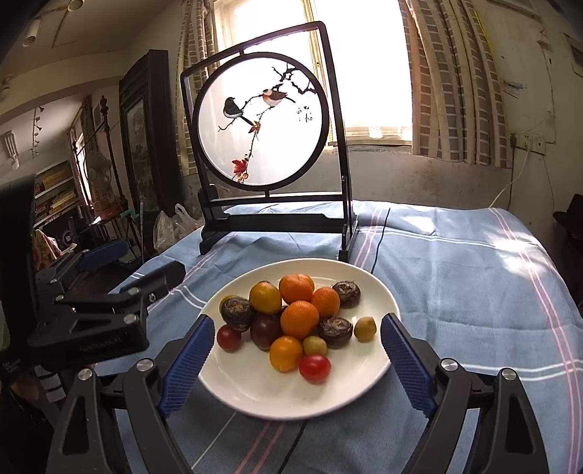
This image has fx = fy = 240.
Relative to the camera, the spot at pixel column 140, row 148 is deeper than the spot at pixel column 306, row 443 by 1262 mm.
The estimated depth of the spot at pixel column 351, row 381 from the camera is 197 mm.
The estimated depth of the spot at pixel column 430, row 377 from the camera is 64 mm.
